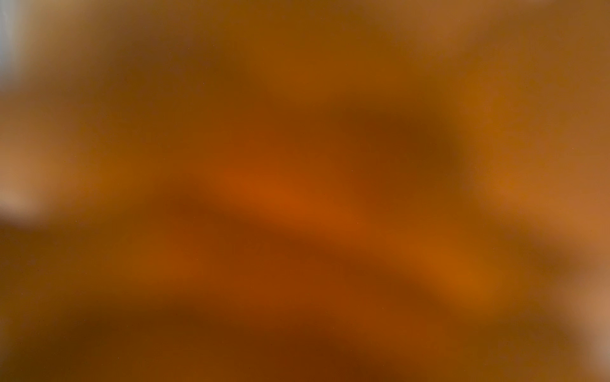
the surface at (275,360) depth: 2.2 cm
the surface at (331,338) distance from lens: 1.7 cm
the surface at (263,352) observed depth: 2.1 cm
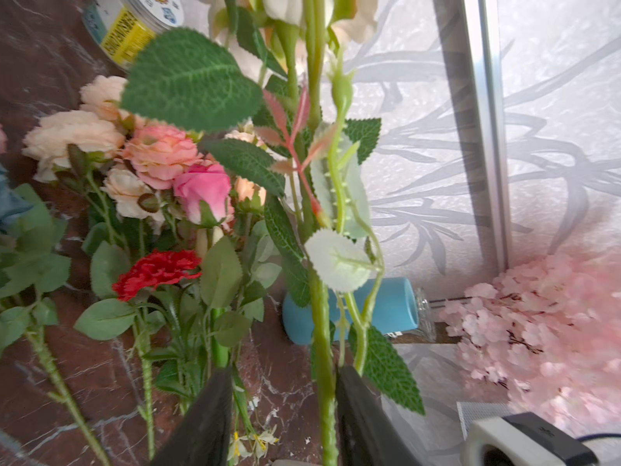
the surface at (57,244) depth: 21.0 cm
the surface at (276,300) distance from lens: 47.3 cm
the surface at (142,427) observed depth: 23.9 cm
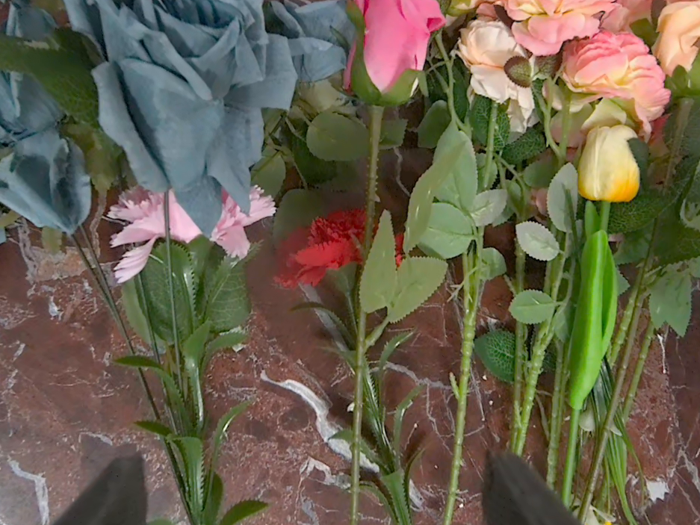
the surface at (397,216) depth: 33.6 cm
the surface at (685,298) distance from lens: 38.0 cm
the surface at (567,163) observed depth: 31.2 cm
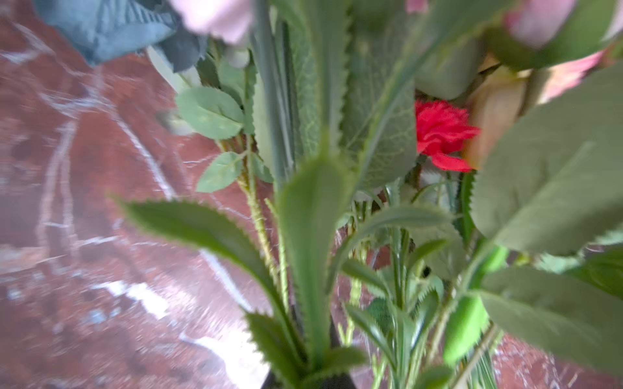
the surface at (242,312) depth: 17.0 cm
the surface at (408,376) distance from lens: 13.4 cm
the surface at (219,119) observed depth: 14.0 cm
